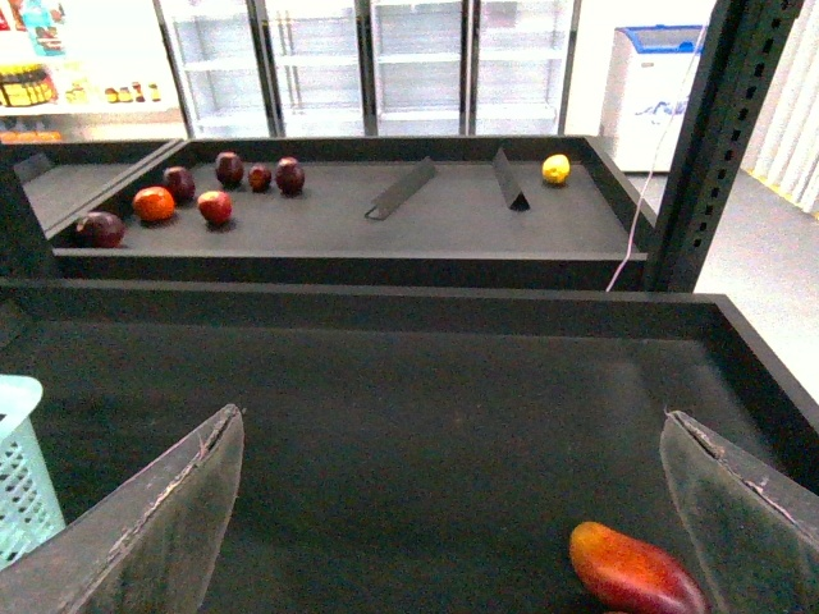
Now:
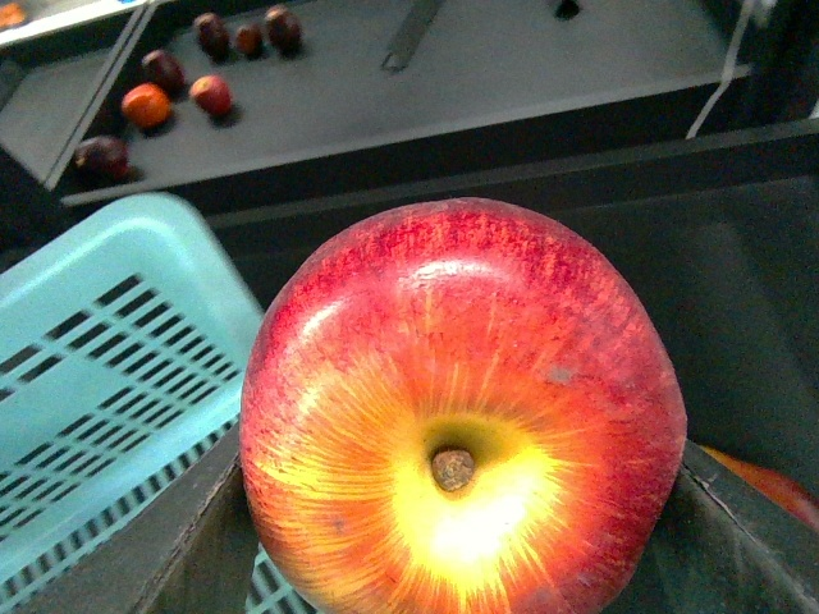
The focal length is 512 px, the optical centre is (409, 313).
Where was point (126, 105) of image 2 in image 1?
[137, 198]
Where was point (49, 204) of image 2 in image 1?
[39, 250]
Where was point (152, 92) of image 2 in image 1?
[164, 194]
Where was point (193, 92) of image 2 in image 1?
[200, 200]
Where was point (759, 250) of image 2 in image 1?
[652, 384]
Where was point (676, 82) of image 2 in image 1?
[592, 254]
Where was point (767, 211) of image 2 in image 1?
[659, 358]
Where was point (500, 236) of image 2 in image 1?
moved
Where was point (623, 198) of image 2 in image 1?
[546, 332]
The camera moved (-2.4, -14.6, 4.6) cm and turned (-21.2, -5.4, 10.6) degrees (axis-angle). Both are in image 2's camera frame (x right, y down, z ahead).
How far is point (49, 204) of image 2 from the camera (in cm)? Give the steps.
Match in image 1: (39, 250)
Lens distortion: small
Corrected for the turn = (39, 250) rotated by (21.2, 5.4, -10.6) degrees = (55, 122)
Parallax in y = 122 − 204 = -82 px
Pixels from centre = 122 − 313 = -191 px
Depth = (focal length × move down − pixels from centre × move ahead) ÷ parallax = (512 × (-14.6) − (-191) × 4.6) ÷ (-82) = (-7475.2 − (-878.6)) ÷ (-82) = -6596.6 ÷ (-82) = 80.4 cm
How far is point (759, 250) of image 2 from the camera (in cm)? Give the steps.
Match in image 1: (652, 384)
Lens distortion: small
Corrected for the turn = (652, 384) rotated by (21.2, 5.4, -10.6) degrees = (716, 136)
Parallax in y = 136 − 250 = -114 px
Pixels from centre = 136 − 313 = -177 px
Depth = (focal length × move down − pixels from centre × move ahead) ÷ parallax = (512 × (-14.6) − (-177) × 4.6) ÷ (-114) = (-7475.2 − (-814.2)) ÷ (-114) = -6661 ÷ (-114) = 58.4 cm
